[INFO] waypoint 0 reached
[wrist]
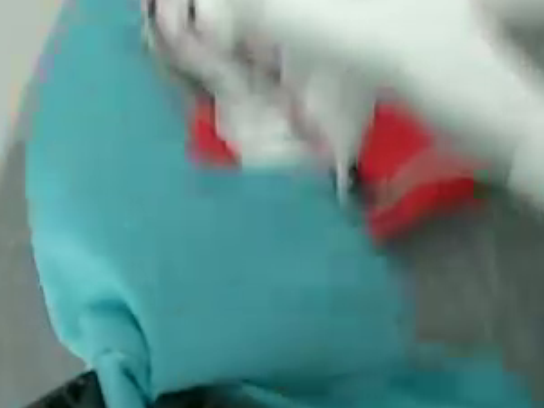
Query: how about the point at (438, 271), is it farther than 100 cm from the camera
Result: No
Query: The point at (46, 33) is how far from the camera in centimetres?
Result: 64.9 cm
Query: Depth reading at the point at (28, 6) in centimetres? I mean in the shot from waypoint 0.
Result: 63.2 cm
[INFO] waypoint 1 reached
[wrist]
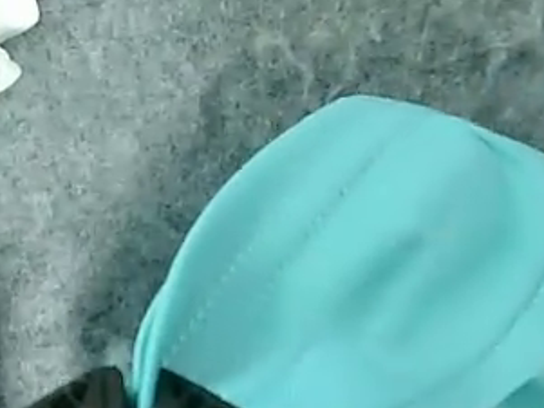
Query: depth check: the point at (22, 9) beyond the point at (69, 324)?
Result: No
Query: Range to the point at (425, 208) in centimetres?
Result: 16.0 cm
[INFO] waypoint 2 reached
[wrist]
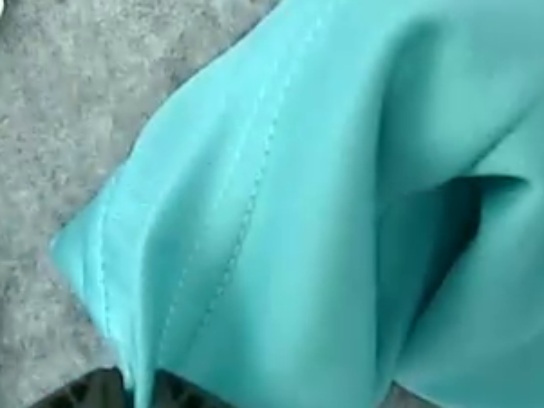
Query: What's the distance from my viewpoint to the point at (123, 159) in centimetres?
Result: 18.9 cm
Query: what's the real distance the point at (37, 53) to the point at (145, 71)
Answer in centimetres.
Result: 2.8 cm
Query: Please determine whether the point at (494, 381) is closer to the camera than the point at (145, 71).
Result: Yes
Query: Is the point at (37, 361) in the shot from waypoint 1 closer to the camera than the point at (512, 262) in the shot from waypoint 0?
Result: Yes
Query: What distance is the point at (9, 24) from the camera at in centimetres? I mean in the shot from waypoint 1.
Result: 16.9 cm
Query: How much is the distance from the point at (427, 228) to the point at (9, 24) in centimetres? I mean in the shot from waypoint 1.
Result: 9.5 cm
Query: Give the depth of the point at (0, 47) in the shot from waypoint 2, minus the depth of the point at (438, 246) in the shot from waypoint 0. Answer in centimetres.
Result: -24.1 cm
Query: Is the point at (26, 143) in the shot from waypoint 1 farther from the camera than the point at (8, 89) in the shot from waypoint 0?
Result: No
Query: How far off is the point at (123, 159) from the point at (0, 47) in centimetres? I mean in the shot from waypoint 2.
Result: 4.2 cm
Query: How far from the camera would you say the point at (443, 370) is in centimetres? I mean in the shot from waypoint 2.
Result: 16.4 cm
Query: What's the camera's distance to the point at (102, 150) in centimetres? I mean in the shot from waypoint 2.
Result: 19.0 cm
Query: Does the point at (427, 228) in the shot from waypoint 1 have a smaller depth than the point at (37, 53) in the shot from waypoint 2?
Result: Yes
